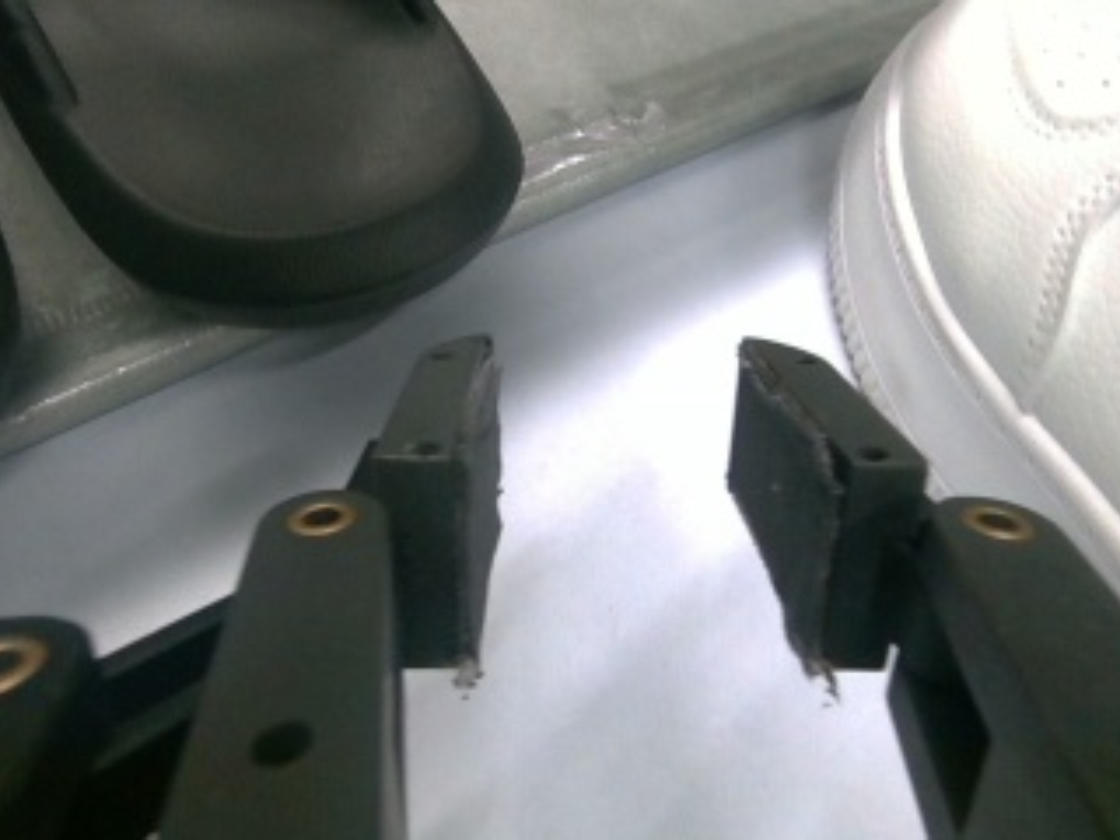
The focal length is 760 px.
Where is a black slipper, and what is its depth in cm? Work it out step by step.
Pixel: (271, 138)
Endpoints: (40, 161), (519, 161)
Size in pixels = 519 − 40 = 479 px
True size ≈ 9.0 cm
Depth = focal length × true size ÷ size in pixels = 760 × 9.0 ÷ 479 = 14.3 cm
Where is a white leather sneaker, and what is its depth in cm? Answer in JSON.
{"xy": [1069, 229], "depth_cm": 12.6}
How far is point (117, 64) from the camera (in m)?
0.155
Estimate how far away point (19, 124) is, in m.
0.149
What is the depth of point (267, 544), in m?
0.073
